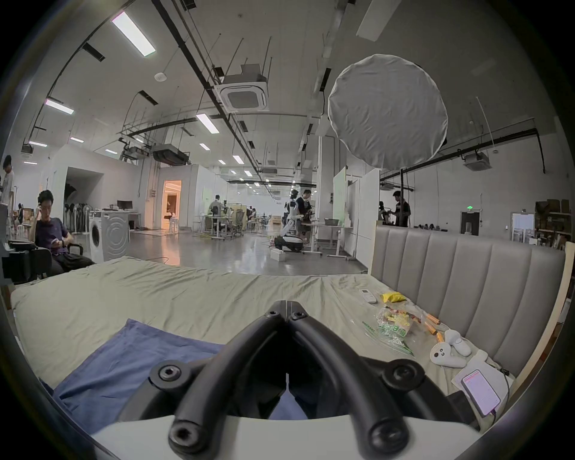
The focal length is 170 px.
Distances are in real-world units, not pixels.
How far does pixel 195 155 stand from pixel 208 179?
4.543ft

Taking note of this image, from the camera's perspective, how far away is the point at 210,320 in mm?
499

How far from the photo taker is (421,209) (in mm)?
7021

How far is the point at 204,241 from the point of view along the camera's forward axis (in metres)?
4.800

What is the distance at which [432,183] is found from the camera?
612.6 centimetres

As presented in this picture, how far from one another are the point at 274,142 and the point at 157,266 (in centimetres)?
787.4

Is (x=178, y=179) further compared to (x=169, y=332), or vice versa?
(x=178, y=179)

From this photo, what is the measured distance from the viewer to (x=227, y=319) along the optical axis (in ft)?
1.725

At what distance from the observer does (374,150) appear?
1.039 metres

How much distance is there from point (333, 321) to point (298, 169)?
26.022 feet

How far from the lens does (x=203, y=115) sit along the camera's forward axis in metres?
3.373

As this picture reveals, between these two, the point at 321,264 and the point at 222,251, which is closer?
the point at 321,264

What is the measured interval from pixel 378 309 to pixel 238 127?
8019 millimetres

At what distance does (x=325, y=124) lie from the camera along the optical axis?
3.974m

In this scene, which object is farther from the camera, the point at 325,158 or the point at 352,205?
the point at 325,158

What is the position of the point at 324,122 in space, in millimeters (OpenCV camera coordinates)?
(962, -2841, 3829)

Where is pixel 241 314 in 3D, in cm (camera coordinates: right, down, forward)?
(-17.2, 31.6, 57.3)

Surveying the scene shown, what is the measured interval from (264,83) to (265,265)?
332.4 cm

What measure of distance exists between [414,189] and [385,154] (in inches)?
358.45

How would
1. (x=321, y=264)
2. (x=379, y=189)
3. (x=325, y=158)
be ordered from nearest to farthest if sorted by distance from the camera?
(x=379, y=189) → (x=321, y=264) → (x=325, y=158)

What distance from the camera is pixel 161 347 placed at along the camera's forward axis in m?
0.307

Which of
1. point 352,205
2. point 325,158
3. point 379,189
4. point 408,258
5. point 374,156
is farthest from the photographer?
point 325,158

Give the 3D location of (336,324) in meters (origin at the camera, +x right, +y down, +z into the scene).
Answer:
(0.175, 0.337, 0.535)
